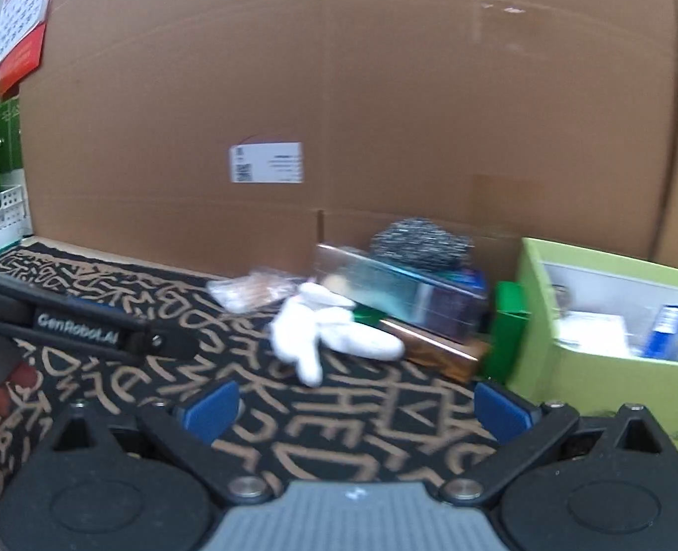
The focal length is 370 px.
[INFO] nearest pick (the lime-green open box, point <619, 93>): lime-green open box
[INFO] camera range to point <291, 264> (inches): 15.3
[INFO] distance to point <262, 271> minus distance to point <590, 367> (inches): 9.6
